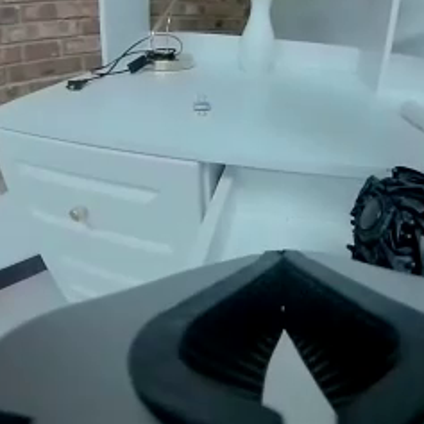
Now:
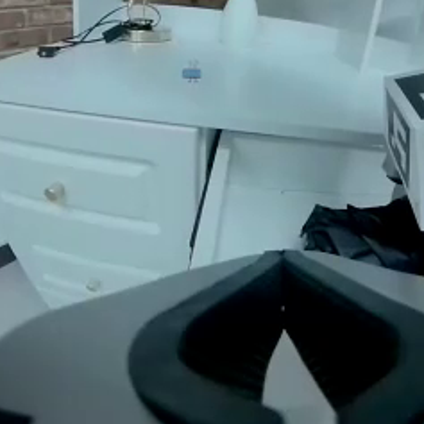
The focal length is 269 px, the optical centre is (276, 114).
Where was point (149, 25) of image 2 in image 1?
[172, 55]
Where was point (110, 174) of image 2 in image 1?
[126, 200]
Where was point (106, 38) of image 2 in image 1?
[131, 69]
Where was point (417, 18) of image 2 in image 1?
out of view
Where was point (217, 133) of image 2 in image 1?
[220, 166]
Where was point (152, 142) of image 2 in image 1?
[161, 173]
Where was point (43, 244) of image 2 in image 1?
[71, 257]
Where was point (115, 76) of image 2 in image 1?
[133, 109]
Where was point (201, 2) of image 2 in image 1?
[225, 26]
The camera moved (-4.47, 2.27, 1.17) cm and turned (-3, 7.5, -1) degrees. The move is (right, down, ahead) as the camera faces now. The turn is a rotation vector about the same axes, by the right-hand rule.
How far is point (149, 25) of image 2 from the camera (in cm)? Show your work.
Same point in image 1: (172, 55)
Lens distortion: too large to triangulate
Depth by eye ~ 61.9 cm
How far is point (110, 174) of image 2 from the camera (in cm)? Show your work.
Same point in image 1: (126, 200)
Lens distortion: too large to triangulate
Depth by eye ~ 29.4 cm
